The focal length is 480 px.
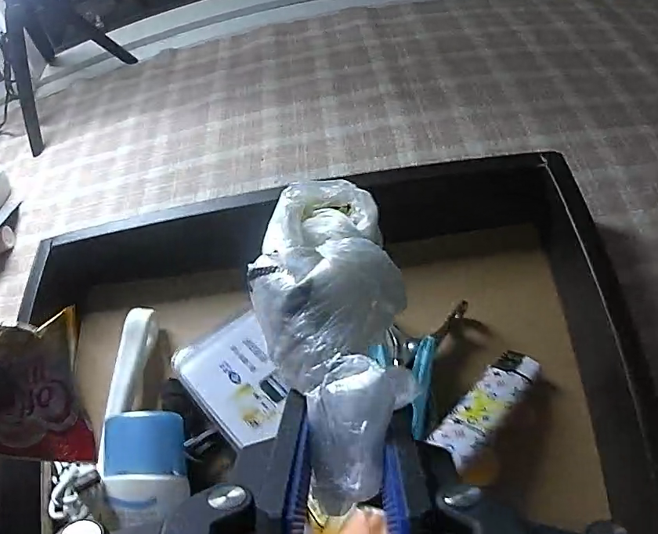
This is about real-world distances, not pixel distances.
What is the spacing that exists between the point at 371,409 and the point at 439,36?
39.7 cm

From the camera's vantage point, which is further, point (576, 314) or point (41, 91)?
point (41, 91)

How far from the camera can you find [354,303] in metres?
0.113

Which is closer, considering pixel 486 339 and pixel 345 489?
pixel 345 489

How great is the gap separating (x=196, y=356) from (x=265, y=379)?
0.036 m

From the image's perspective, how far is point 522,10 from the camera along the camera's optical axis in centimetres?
41.3

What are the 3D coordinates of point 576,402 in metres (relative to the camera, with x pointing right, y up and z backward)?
(0.121, -0.066, -0.208)

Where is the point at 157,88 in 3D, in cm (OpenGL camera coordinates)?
(-16.9, 17.7, -43.2)

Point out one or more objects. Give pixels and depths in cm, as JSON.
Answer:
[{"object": "crumpled plastic bag", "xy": [328, 273], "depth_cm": 11.3}, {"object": "tray", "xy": [578, 211], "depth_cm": 21.4}]

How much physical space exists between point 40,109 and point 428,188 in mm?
477

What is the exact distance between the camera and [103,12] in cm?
47.7

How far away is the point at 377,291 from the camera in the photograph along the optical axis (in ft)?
0.387

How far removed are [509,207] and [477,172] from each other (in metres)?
0.034

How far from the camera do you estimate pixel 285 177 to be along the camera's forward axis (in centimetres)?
32.7

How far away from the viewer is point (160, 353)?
265mm

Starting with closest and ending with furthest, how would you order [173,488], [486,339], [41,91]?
[173,488] < [486,339] < [41,91]

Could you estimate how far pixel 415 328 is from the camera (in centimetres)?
24.7

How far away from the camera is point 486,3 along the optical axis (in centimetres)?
42.6
